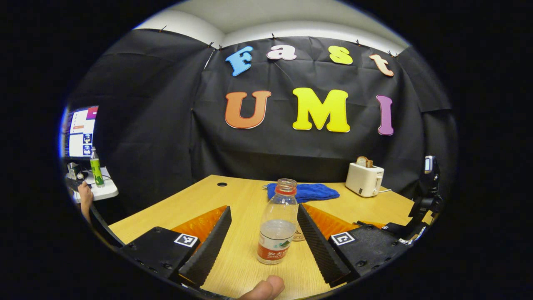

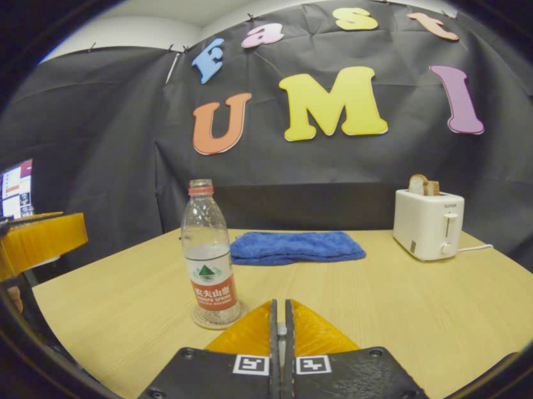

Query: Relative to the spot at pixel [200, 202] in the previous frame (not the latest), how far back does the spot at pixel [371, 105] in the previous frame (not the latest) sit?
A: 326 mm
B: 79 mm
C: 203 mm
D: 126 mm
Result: C
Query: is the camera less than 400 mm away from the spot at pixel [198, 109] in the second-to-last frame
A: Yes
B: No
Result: B
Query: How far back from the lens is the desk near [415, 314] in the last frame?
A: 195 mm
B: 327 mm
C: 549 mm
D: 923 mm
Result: A
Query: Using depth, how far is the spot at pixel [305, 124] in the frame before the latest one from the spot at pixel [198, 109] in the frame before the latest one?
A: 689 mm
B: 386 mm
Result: A
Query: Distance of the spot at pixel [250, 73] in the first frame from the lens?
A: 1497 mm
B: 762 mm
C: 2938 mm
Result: B
